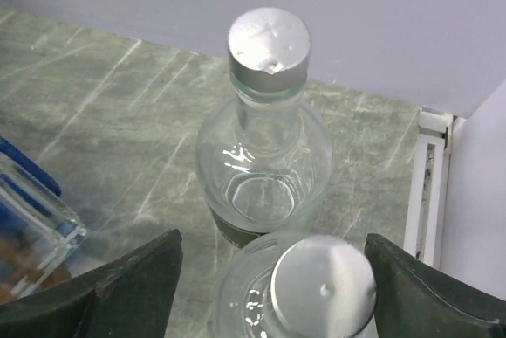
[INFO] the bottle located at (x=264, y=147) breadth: 7.7 centimetres.
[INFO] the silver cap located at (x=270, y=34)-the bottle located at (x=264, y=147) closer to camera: The silver cap.
